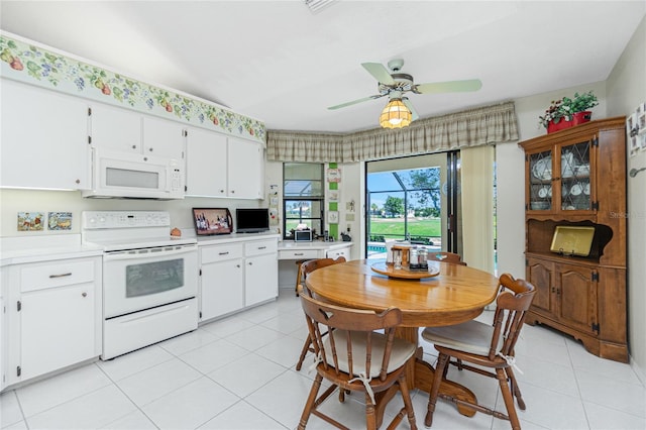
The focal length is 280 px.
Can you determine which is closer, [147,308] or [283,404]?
[283,404]

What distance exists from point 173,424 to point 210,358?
2.42 feet

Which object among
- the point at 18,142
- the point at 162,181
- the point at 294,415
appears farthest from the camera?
the point at 162,181

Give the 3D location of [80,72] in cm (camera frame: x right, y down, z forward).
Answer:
(-204, -120, 235)

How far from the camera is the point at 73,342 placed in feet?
6.93

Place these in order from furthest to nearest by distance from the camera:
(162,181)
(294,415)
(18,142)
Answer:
1. (162,181)
2. (18,142)
3. (294,415)

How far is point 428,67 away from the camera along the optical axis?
8.18 feet

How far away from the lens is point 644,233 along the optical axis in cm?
204

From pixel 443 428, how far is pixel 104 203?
11.0 ft

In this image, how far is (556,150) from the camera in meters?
2.71

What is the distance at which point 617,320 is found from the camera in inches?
90.1

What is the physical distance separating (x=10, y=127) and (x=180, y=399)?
2.31m

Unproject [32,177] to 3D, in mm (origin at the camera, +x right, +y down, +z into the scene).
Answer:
(-2249, -293, 2168)

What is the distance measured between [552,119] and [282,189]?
3412 mm

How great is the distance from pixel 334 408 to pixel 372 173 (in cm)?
355

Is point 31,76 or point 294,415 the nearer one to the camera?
point 294,415

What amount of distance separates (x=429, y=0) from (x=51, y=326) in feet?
11.2

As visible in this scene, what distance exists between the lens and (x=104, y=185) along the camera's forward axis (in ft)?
8.06

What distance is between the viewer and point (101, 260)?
2.27 metres

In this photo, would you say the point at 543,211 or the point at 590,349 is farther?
the point at 543,211

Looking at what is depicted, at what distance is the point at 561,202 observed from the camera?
2.70m

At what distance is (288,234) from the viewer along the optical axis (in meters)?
4.54

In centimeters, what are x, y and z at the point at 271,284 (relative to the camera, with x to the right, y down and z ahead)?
(-69, 92, 372)
